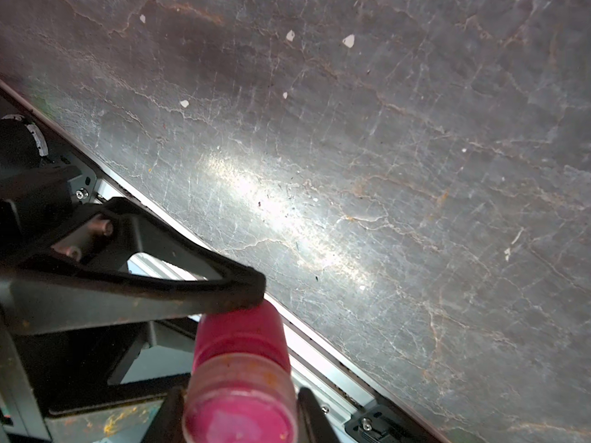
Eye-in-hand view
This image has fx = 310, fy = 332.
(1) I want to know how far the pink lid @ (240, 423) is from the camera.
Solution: 8.1 cm, roughly.
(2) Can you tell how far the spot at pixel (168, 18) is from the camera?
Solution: The depth is 27.7 cm.
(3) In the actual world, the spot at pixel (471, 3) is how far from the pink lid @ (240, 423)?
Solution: 29.4 cm
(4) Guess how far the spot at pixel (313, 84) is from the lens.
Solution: Roughly 28.1 cm from the viewpoint.
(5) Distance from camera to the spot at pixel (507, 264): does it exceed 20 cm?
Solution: Yes.
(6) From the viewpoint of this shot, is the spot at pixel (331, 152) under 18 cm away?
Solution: No.
